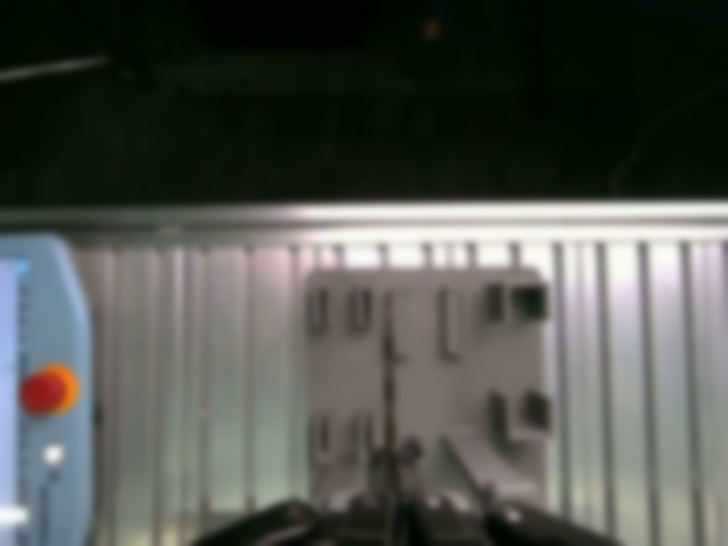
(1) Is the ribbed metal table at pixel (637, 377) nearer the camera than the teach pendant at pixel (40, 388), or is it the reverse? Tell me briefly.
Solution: The teach pendant sits closer.
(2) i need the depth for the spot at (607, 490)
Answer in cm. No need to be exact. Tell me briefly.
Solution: That's 40 centimetres.
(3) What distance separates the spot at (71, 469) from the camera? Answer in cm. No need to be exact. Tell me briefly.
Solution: About 35 centimetres from the camera.
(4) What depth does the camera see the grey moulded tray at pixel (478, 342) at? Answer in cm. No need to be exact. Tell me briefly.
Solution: The grey moulded tray at pixel (478, 342) sits about 39 centimetres away.
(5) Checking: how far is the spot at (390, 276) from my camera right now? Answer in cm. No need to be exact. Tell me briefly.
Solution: The depth is 39 centimetres.
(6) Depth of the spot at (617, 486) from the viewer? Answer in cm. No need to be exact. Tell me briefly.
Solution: Maybe 40 centimetres.
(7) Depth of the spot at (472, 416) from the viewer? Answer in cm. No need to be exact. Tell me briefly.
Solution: About 39 centimetres from the camera.
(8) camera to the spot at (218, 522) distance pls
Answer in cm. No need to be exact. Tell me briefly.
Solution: The camera is 39 centimetres from the spot at (218, 522).
